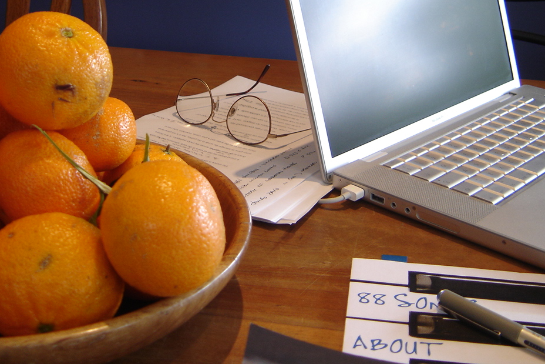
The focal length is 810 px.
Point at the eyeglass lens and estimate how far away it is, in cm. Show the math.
Location: (249, 120)
Opposite edges: (243, 97), (255, 143)
Span in pixels = √((255 - 243)² + (143 - 97)²) = 48 px
True span ≈ 4.7 cm
Distance = focal length · true span / span in pixels = 810 · 4.7 / 48 = 79.3 cm
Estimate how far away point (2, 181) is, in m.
0.47
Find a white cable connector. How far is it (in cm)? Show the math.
Location: (346, 194)
Opposite edges: (318, 202), (363, 190)
Span in pixels = √((363 - 318)² + (202 - 190)²) = 47 px
True span ≈ 3.7 cm
Distance = focal length · true span / span in pixels = 810 · 3.7 / 47 = 63.8 cm
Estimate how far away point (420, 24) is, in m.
0.75
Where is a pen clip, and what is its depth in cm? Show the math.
Location: (472, 323)
Opposite edges: (440, 306), (501, 337)
Span in pixels = √((501 - 440)² + (337 - 306)²) = 68 px
True span ≈ 4.1 cm
Distance = focal length · true span / span in pixels = 810 · 4.1 / 68 = 48.8 cm
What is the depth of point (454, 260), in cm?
55.6
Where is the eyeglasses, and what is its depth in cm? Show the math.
Location: (238, 116)
Opposite edges: (176, 96), (308, 129)
Span in pixels = √((308 - 176)² + (129 - 96)²) = 136 px
True span ≈ 13.6 cm
Distance = focal length · true span / span in pixels = 810 · 13.6 / 136 = 81.0 cm
